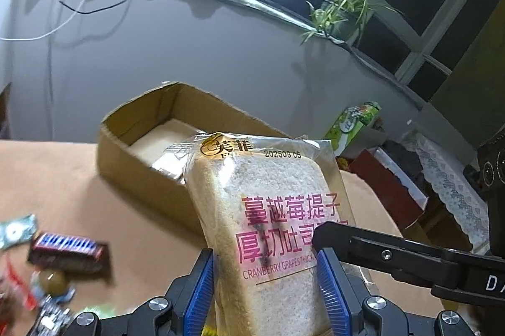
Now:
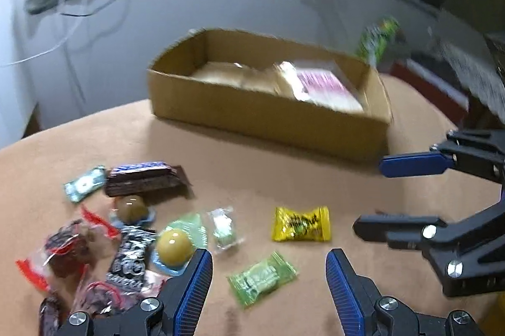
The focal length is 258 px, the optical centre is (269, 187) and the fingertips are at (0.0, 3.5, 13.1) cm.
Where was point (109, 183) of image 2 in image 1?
[32, 253]
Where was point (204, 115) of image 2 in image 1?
[144, 195]
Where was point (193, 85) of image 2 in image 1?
[137, 163]
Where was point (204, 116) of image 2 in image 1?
[144, 195]
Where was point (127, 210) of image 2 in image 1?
[48, 283]
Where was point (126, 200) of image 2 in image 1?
[47, 272]
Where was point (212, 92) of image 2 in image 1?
[156, 179]
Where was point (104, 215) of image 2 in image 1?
[26, 278]
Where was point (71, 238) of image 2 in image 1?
out of view
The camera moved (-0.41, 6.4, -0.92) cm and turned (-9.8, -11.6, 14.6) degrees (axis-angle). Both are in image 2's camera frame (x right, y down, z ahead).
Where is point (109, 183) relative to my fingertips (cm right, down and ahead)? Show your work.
Match in image 1: (32, 253)
Lens distortion: too large to triangulate
Estimated depth ≈ 16.8 cm
Right of the camera ≈ -12.1 cm
Down from the camera ≈ -0.3 cm
From the fingertips = (right, down, depth) - fingertips = (-12.1, -0.3, 16.8) - (0.0, 3.5, 13.1) = (-12.1, -3.8, 3.7) cm
Between the fingers? no
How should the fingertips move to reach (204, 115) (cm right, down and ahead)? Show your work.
Match in image 1: (144, 195)
Lens distortion: too large to triangulate
Estimated depth ≈ 24.6 cm
Right of the camera ≈ -6.5 cm
Down from the camera ≈ -7.2 cm
From the fingertips = (right, down, depth) - fingertips = (-6.5, -7.2, 24.6) - (0.0, 3.5, 13.1) = (-6.5, -10.7, 11.5) cm
Between the fingers? no
